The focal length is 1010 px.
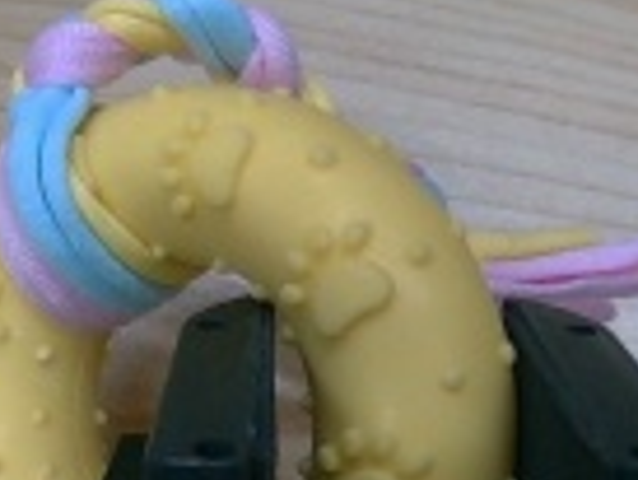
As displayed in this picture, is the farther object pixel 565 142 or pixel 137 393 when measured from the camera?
pixel 565 142

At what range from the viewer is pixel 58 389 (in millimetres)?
105

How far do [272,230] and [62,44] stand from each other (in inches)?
1.38

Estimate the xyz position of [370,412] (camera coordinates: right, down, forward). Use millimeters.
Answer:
(5, 16, 90)

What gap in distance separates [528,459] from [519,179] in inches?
2.96

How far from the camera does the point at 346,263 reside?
92 mm

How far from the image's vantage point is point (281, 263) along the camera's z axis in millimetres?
94

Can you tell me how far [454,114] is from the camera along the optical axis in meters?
0.163

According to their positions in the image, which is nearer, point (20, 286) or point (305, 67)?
point (20, 286)

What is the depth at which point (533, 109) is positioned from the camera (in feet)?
0.537

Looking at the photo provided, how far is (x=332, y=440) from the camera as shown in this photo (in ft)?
0.299

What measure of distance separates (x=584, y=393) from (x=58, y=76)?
2.49 inches

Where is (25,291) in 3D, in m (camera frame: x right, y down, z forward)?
(-0.030, 0.005, 0.104)

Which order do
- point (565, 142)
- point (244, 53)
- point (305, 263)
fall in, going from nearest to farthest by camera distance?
point (305, 263)
point (244, 53)
point (565, 142)

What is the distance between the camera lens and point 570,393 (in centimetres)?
8.5

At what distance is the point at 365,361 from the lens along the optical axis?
3.56 inches

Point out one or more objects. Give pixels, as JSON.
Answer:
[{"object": "yellow ring toy", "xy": [346, 323]}]

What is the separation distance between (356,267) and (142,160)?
0.078 ft
